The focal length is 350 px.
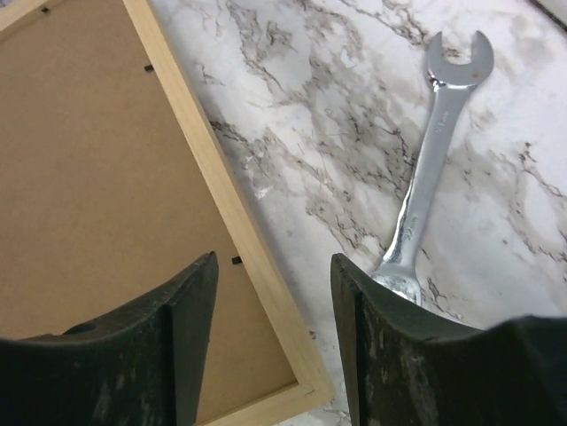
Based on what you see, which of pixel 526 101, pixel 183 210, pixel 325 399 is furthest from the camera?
pixel 526 101

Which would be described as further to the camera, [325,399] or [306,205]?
[306,205]

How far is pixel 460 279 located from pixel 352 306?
0.557 feet

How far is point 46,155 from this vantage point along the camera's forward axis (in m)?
0.25

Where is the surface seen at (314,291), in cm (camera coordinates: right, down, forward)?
(2.0, 5.5, 25.1)

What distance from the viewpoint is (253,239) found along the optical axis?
0.693ft

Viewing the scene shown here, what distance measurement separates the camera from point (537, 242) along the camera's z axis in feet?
0.78

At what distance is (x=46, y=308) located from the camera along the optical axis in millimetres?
239

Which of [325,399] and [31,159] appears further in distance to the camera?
[31,159]

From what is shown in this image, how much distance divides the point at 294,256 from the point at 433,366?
0.673 feet

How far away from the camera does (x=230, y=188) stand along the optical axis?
8.50 inches

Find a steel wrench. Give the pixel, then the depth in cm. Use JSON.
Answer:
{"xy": [434, 151], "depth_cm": 24.7}

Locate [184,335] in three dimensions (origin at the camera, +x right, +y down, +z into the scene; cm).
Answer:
(-3.1, 3.6, 10.4)

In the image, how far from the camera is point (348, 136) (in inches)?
10.24

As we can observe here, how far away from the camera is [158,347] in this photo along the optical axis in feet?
0.27

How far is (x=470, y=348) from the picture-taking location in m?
0.04

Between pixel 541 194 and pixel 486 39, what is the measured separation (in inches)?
4.73

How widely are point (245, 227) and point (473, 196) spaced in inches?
6.40
